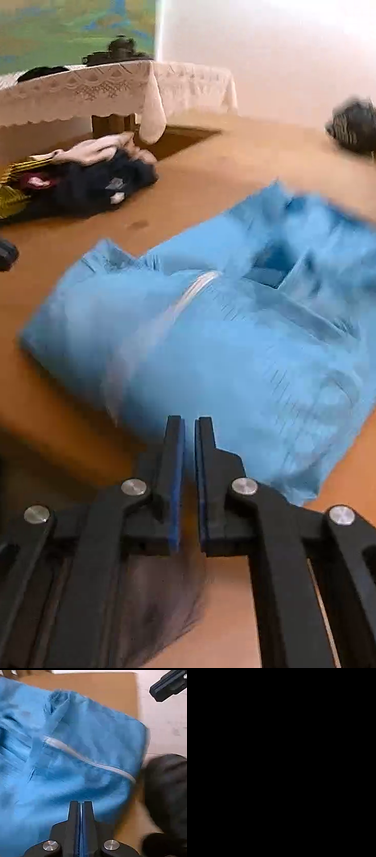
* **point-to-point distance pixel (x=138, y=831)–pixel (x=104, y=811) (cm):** 5
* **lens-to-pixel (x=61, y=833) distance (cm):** 9
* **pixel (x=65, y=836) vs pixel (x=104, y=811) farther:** pixel (x=104, y=811)
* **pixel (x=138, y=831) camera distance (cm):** 19
